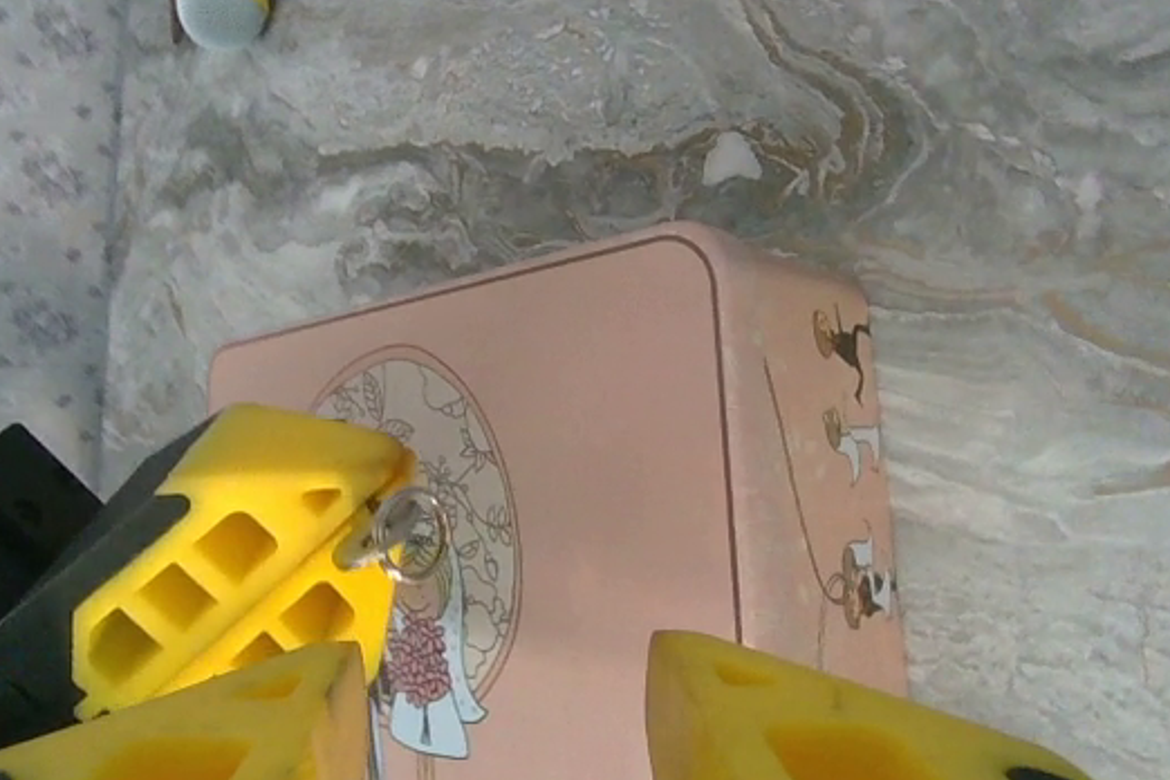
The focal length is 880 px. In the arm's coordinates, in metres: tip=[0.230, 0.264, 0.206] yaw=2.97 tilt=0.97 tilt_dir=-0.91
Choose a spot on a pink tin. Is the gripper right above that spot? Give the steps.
Pink tin: at (675, 460)
Going straight down, the gripper lands at: (1049, 554)
Error right in the picture: about -0.049 m
Error up in the picture: about 0.025 m
Picture right, in the arm's axes = (cos(yaw), sin(yaw)) = (cos(2.97), sin(2.97)) = (-0.985, 0.171)
Picture up, in the arm's axes = (-sin(yaw), cos(yaw)) = (-0.171, -0.985)
Move = error right * picture right + error up * picture up = -0.049 * (-0.985, 0.171) + 0.025 * (-0.171, -0.985) = (0.044, -0.033) m
Goal = tip + move = (0.230, 0.264) + (0.044, -0.033) = (0.274, 0.231) m
Length of the move = sqrt(0.044^2 + (-0.033)^2) = 0.055 m
Lined up (within 0.02 m)? 0.055 >= 0.02, so no
